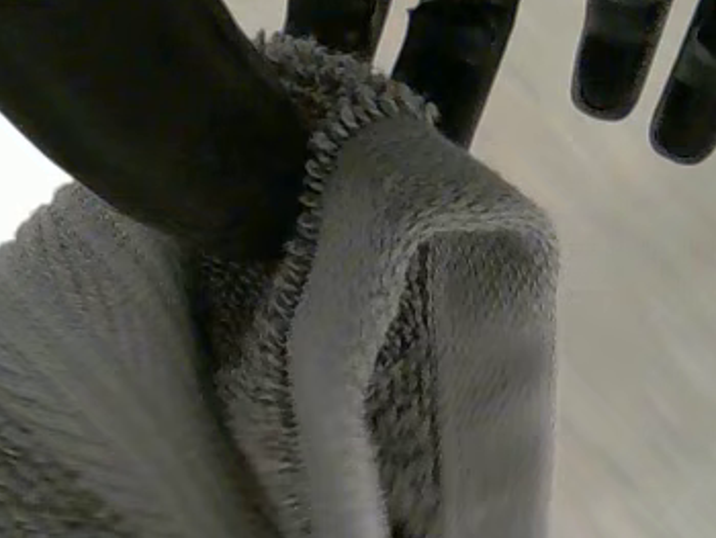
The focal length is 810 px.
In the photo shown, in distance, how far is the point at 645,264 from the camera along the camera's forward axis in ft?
1.916

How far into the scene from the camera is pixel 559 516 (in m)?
0.568

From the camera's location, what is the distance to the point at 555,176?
2.082 feet

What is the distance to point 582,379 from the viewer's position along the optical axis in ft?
1.917

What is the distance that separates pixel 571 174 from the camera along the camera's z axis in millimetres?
629

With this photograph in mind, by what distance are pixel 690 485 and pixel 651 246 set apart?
172 mm

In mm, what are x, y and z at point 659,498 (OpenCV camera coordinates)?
(207, 157, 537)

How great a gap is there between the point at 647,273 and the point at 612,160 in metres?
0.093

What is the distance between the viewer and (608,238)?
1.975 ft

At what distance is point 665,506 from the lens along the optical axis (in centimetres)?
53.5

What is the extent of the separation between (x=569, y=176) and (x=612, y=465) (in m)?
0.222

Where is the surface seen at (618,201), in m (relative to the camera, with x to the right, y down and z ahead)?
(0.195, -0.050, 0.606)

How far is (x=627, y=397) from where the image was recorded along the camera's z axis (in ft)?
1.855

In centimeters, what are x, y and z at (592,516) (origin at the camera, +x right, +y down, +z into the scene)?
(16.6, 17.5, 55.6)

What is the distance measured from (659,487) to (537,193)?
0.241m

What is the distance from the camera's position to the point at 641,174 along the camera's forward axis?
60.2cm
